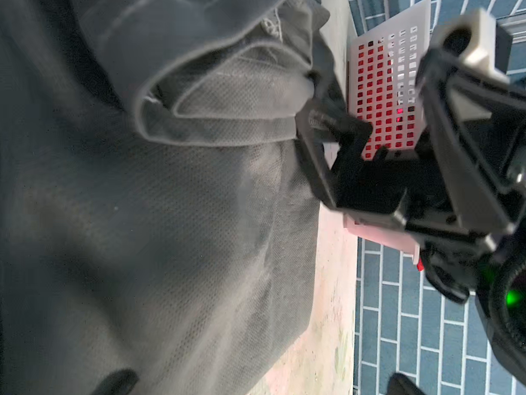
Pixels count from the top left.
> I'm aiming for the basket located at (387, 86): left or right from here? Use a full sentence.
Measured against the claw, the basket located at (387, 86) lies right.
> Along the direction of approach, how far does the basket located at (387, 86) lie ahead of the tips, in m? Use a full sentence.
The basket located at (387, 86) lies ahead of the gripper tips, along the gripper axis, by 0.394m.
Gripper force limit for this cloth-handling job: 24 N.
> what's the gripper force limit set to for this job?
24 N
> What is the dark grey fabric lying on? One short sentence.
It is lying on a pale, light-coloured surface.
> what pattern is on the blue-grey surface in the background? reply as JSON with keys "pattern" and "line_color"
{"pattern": "brick-style tile", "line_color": "white"}
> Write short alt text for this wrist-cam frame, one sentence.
A robot gripper beside a dark grey garment on a pale surface, with perforated plastic baskets nearby.
